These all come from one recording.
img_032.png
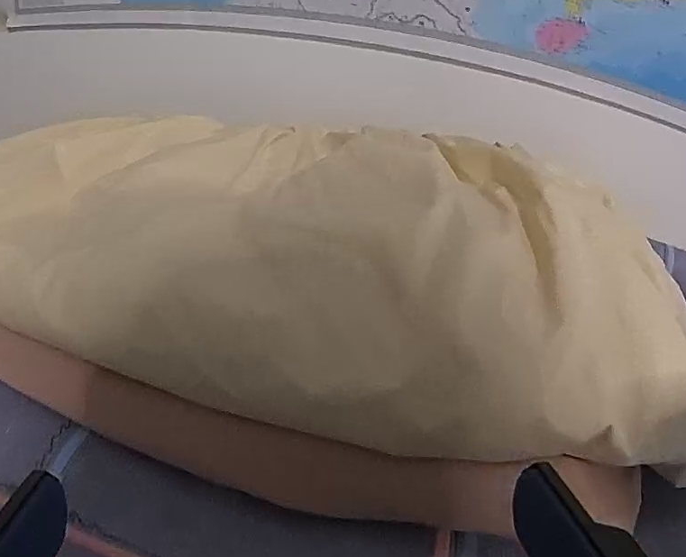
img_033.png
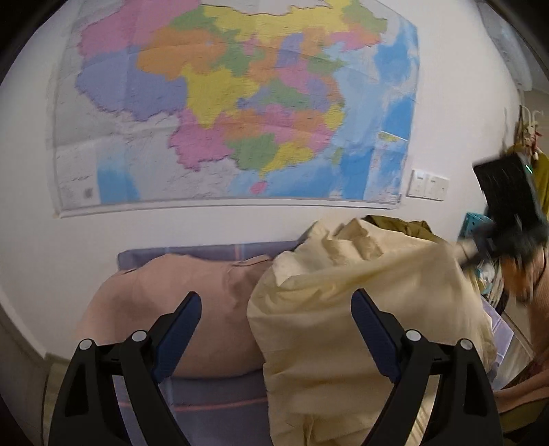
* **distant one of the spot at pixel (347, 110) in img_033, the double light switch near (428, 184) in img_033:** The double light switch near (428, 184) in img_033.
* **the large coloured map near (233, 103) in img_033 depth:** 0.328 m.
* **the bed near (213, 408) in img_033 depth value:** 0.208 m.
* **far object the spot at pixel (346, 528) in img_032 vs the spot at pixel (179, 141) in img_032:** The spot at pixel (179, 141) in img_032.
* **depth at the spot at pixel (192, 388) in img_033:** 0.228 m.
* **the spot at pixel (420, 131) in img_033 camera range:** 0.455 m.
